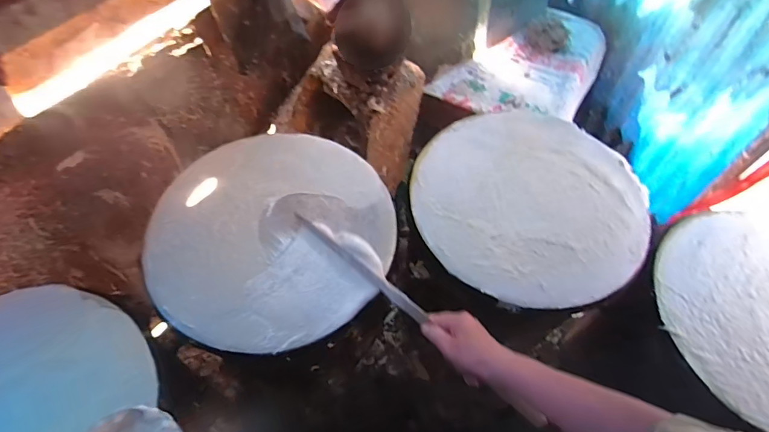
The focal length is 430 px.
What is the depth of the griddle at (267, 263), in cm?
66.1
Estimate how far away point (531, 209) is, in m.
0.696
